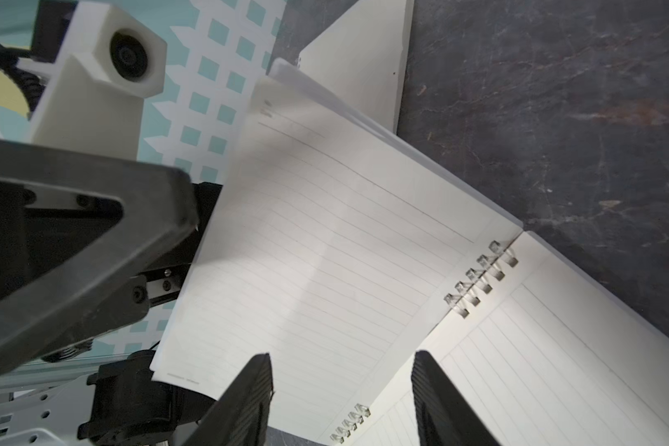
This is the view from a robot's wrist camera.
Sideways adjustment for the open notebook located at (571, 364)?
10.7 centimetres to the right
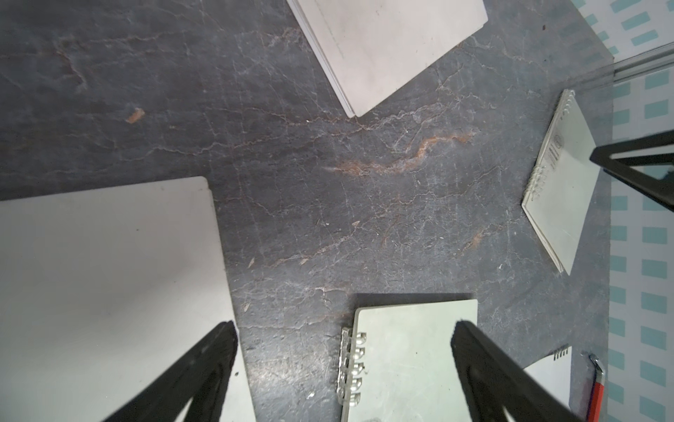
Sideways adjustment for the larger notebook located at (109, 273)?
10.6 centimetres to the left
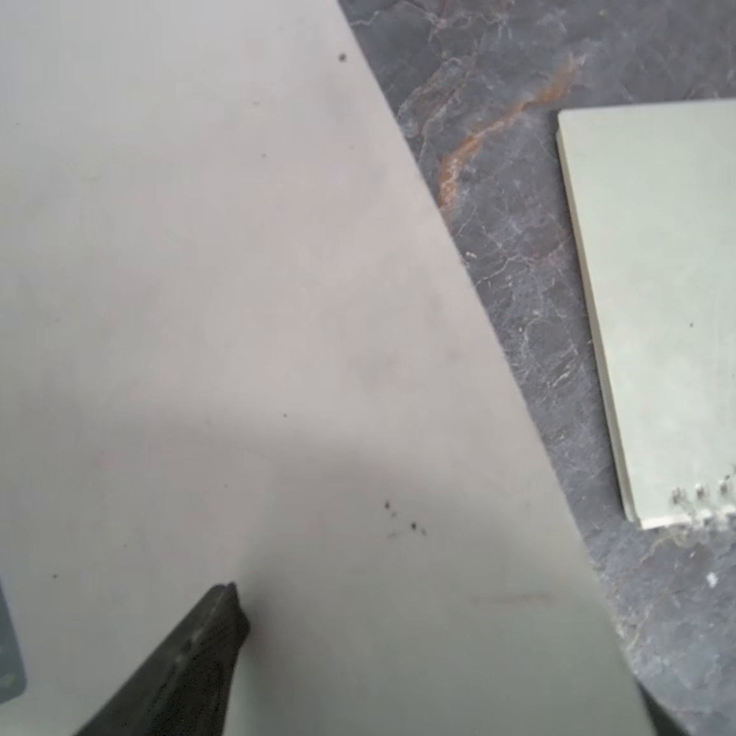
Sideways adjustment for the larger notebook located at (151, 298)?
5.8 centimetres to the left
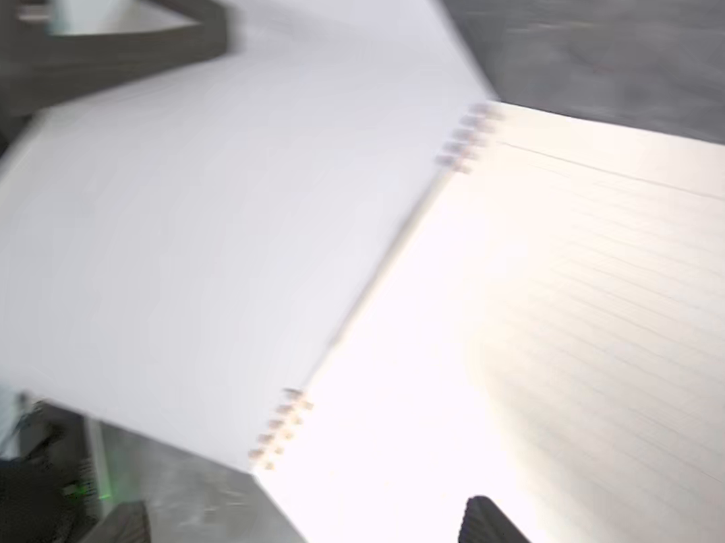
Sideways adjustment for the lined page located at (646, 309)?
15.4 centimetres to the right
